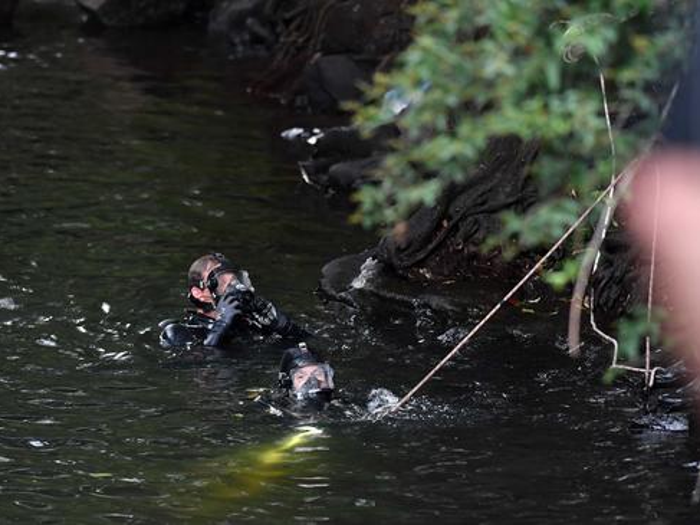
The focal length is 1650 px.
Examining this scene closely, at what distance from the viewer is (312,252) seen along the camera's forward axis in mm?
14348

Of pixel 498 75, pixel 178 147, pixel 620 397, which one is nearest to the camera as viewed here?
pixel 498 75

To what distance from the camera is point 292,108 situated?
22163mm

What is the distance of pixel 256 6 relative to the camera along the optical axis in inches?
1129

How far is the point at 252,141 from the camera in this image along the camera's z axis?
19.6m

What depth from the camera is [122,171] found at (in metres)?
17.3

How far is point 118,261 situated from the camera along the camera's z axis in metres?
13.6

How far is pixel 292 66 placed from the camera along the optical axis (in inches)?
919

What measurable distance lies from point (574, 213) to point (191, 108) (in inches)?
605

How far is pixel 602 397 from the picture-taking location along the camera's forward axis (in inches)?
406

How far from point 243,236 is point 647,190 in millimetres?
5965

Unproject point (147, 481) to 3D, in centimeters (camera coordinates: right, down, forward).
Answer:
(-106, 114, 863)

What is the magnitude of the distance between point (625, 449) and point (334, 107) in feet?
42.8

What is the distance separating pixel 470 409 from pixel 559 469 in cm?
122

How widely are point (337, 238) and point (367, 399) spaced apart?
4.90m

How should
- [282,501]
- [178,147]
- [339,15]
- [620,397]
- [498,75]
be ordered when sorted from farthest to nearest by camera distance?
[339,15] > [178,147] > [620,397] > [282,501] > [498,75]

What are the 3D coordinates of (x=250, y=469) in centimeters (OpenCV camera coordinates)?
(-53, 111, 884)

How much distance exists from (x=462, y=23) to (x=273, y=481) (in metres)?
3.62

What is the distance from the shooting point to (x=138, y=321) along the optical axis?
39.3 feet

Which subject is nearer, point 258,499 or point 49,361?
point 258,499

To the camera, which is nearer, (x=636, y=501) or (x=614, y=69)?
(x=614, y=69)

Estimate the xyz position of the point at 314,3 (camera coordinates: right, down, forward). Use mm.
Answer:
(-513, -3692, 23604)

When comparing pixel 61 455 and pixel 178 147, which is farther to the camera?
pixel 178 147
